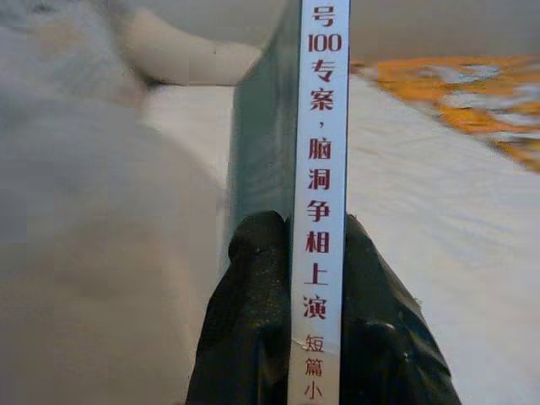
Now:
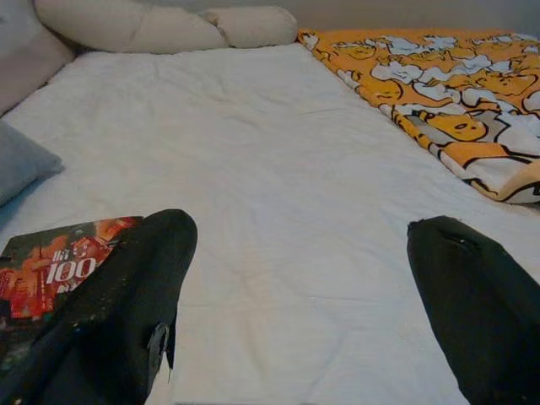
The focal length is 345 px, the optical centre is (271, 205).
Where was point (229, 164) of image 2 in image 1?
[380, 193]
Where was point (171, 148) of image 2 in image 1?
hidden
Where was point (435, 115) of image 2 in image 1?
[528, 141]
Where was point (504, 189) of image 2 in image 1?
out of view
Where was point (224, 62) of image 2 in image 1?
hidden
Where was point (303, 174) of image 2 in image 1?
[451, 200]
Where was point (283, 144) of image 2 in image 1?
[413, 173]
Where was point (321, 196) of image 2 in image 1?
[482, 219]
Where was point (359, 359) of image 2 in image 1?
out of view
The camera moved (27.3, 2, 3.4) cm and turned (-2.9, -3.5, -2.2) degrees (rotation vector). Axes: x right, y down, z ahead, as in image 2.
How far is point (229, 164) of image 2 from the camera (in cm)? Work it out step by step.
In image 1: (380, 193)
Lens distortion: small
Without the rotation = (380, 193) rotated by (2.9, 3.5, 2.2) degrees = (405, 180)
Shift in x = 405 − 229 = 176 px
Pixels from centre = 405 − 271 = 134 px
Depth = (focal length × move right − pixels from centre × move ahead) ÷ shift = (345 × 27.3 − 134 × 3.4) ÷ 176 = (9418.5 − 455.6) ÷ 176 = 8962.9 ÷ 176 = 50.9 cm
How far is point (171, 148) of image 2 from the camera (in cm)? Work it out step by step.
In image 1: hidden, so can't triangulate
Depth by eye ≈ 54.3 cm
